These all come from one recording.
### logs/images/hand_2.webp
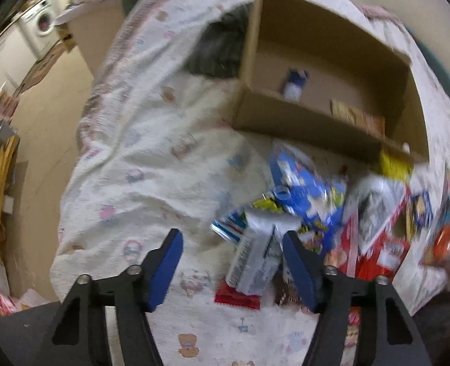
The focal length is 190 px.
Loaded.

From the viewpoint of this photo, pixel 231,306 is 15.2 cm away.
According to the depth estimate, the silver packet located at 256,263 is 13.4 cm from the camera.
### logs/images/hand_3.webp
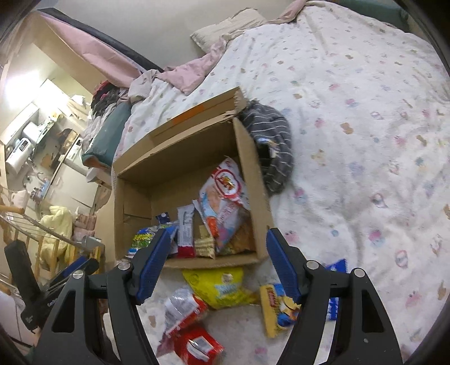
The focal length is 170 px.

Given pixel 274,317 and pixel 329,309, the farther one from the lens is pixel 274,317.
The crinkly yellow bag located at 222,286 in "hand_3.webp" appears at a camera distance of 18.4 cm.
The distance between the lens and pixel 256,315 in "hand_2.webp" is 14.9 cm.
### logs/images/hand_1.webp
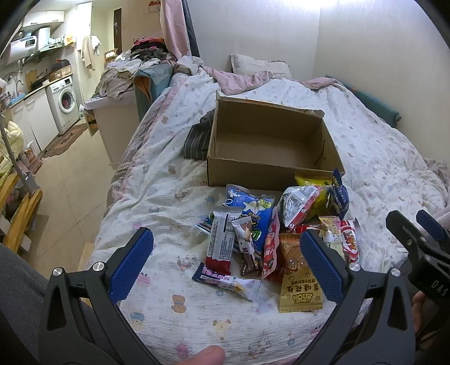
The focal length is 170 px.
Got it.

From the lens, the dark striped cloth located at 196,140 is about 43.2 cm away.
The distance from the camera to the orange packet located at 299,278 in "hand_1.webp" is 18.2 cm.
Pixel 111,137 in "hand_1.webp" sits 82.6 cm from the camera.
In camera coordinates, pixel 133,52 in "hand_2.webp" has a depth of 22.8 cm.
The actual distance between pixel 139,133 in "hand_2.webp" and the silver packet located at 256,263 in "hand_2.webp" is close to 19.1 cm.
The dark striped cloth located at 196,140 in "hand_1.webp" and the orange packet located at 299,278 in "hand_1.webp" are 37.7 cm apart.
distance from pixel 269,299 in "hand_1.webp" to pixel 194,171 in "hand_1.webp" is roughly 30.0 cm
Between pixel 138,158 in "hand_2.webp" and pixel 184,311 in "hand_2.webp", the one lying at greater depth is pixel 138,158 in "hand_2.webp".
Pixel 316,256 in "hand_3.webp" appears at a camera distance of 19.0 cm.
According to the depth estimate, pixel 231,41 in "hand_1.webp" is 131.8 cm from the camera.
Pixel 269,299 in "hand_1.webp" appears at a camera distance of 19.1 cm.
